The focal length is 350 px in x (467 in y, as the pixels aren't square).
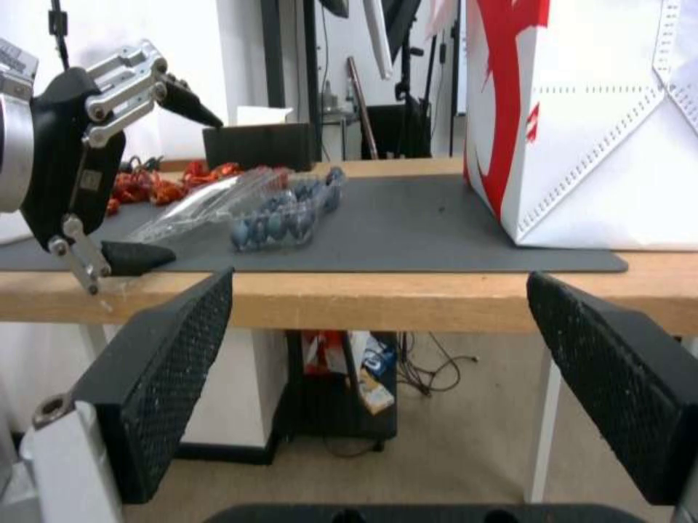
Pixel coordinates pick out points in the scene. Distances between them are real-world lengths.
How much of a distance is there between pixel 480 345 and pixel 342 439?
79.5cm

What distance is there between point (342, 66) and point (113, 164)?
259.2 cm

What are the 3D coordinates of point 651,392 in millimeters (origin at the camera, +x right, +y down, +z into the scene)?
(63, 20, 73)

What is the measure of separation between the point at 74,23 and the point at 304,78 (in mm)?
719

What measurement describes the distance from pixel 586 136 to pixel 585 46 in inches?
1.93

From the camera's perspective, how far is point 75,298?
274mm

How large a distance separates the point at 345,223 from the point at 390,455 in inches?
37.57

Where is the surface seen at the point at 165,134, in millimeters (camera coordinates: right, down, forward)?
(-488, -259, 923)

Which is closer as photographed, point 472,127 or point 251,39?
point 472,127

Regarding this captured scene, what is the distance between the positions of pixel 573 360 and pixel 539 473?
3.411 ft

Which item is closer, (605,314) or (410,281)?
(605,314)

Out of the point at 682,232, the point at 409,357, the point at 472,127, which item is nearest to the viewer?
the point at 682,232

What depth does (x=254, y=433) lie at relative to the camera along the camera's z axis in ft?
3.785

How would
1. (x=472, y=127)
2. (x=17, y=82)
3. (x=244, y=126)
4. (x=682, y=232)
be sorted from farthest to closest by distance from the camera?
(x=244, y=126)
(x=472, y=127)
(x=682, y=232)
(x=17, y=82)

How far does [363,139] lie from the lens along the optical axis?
260.6cm

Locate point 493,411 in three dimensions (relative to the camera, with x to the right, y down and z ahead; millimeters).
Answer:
(536, 412, 1318)

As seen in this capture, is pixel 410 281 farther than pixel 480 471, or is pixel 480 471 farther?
pixel 480 471

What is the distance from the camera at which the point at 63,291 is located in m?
0.275

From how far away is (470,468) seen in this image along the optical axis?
3.676 feet

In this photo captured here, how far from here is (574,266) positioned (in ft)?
0.853

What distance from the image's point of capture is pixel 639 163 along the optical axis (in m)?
0.268

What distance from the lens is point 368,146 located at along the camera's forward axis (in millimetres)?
2598

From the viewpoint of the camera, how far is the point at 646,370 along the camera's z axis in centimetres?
7.5
